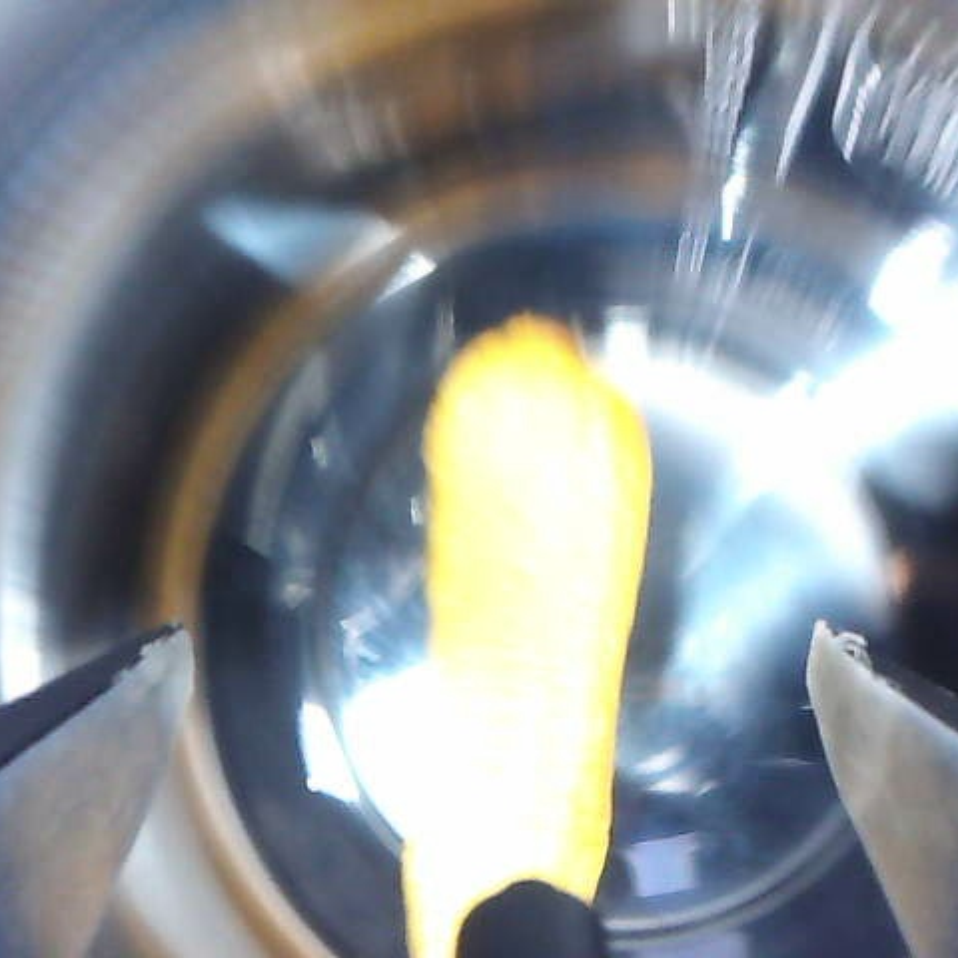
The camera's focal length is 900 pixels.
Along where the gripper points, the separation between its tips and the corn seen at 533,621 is 3.3 cm.
